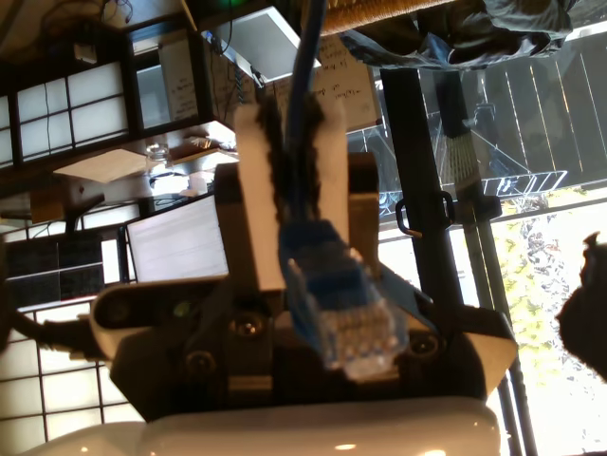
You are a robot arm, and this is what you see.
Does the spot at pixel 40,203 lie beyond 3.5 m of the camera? no
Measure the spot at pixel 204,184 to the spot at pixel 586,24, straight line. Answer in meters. approx 2.13 m
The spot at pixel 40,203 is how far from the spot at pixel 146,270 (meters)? Estimated: 0.45 m.
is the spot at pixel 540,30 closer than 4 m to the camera yes
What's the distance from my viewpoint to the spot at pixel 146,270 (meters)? The depth is 2.18 m.
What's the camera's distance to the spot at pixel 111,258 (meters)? The camera is 2.22 m from the spot at pixel 111,258.
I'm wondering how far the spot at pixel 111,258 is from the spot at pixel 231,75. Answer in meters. approx 0.84 m
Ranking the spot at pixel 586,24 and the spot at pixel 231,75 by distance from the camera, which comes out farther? The spot at pixel 586,24 is further.
